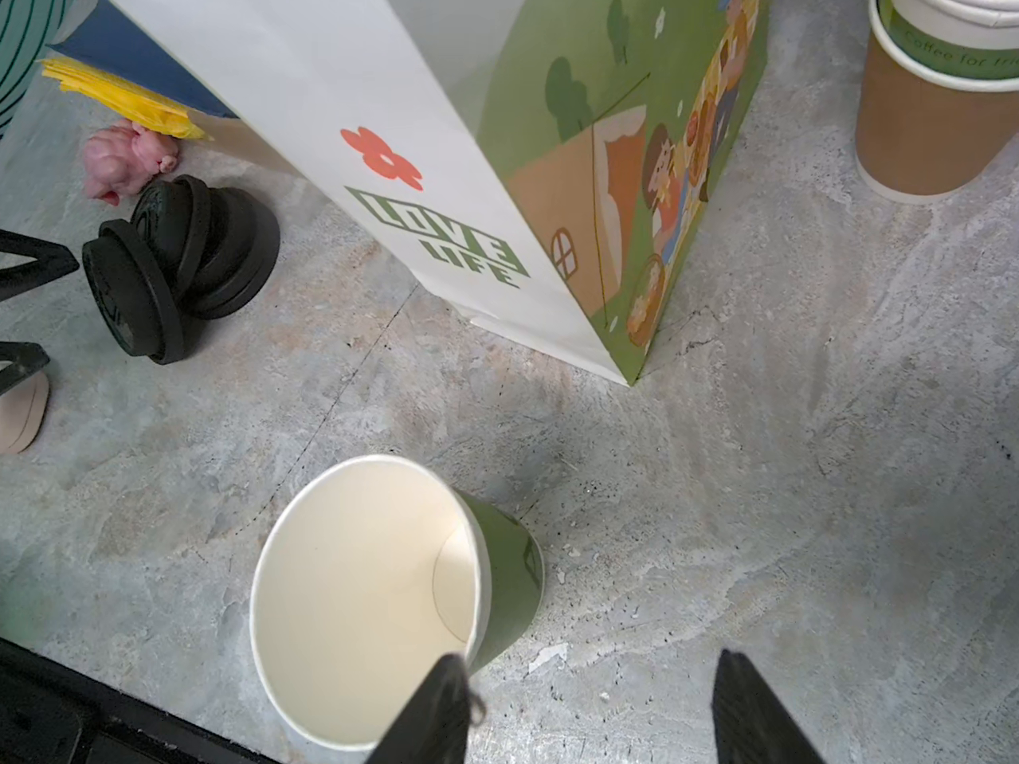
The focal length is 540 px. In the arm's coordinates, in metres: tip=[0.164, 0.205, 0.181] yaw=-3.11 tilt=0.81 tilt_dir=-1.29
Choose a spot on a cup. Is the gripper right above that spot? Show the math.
Cup: at (399, 574)
Where the gripper would land: (675, 606)
Error right in the image ≈ -0.132 m
Error up in the image ≈ 0.015 m
Image right, in the arm's axes = (cos(yaw), sin(yaw)) = (cos(-3.11), sin(-3.11)) = (-1.000, -0.032)
Image up, in the arm's axes = (-sin(yaw), cos(yaw)) = (0.032, -1.000)
Move = error right × image right + error up × image up = -0.132 × (-1.000, -0.032) + 0.015 × (0.032, -1.000) = (0.132, -0.011) m
Target = tip + move = (0.164, 0.205) + (0.132, -0.011) = (0.296, 0.194) m
Length of the move = √(0.132² + (-0.011)²) = 0.132 m
Lined up (within 0.02 m)? 0.132 ≥ 0.02, so no
